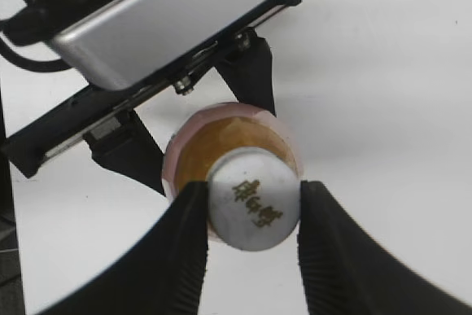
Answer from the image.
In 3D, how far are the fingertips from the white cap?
7 mm.
